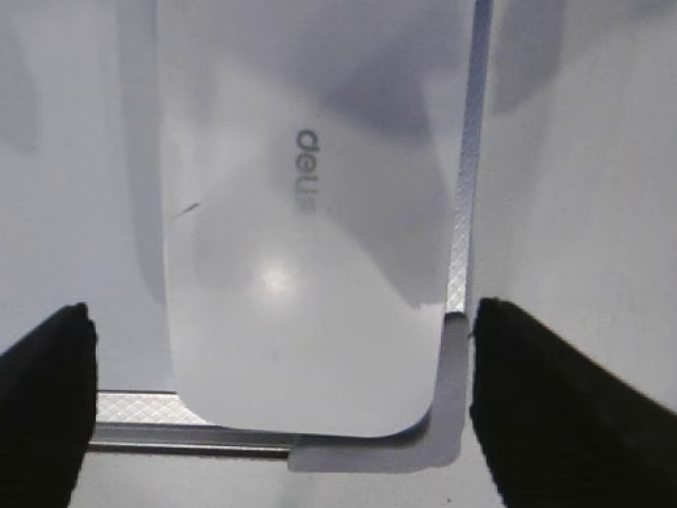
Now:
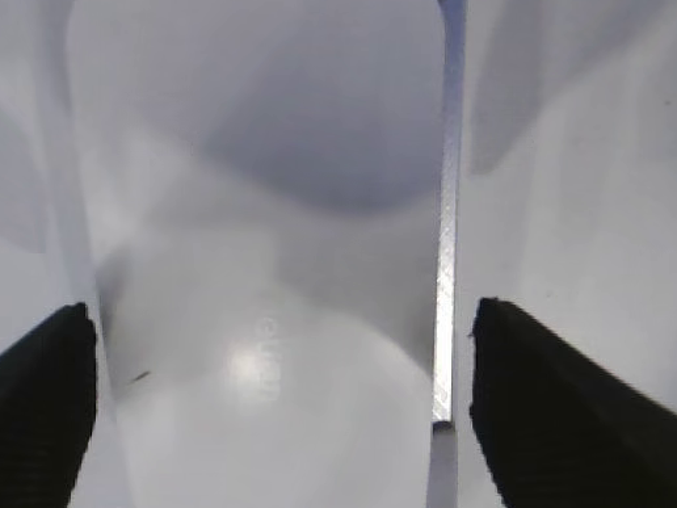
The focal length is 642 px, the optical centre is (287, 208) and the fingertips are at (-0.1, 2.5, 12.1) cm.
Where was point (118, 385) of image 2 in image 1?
[169, 216]
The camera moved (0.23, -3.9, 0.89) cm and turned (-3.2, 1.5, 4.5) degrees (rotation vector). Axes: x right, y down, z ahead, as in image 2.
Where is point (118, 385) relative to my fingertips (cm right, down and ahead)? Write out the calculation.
In image 1: (169, 216)
Lens distortion: small
Corrected for the turn = (169, 216) rotated by (3.2, -1.5, -4.5) degrees = (151, 190)
Parallax in y = 190 − 385 = -195 px
Pixels from centre = 190 − 208 = -18 px
Depth = (focal length × move down − pixels from centre × move ahead) ÷ parallax = (642 × (-3.9) − (-18) × 0.89) ÷ (-195) = (-2503.8 − (-16.02)) ÷ (-195) = -2487.78 ÷ (-195) = 12.8 cm
Right of the camera = (x − centre x) × depth ÷ focal length = (118 − 287) × 12.8 ÷ 642 = -3.4 cm
Down from the camera = (y − centre y) × depth ÷ focal length = (385 − 208) × 12.8 ÷ 642 = 3.5 cm
From the fingertips = (right, down, depth) − fingertips = (-3.4, 3.5, 12.8) − (-0.1, 2.5, 12.1) = (-3.3, 1.0, 0.7) cm
Between the fingers? maybe
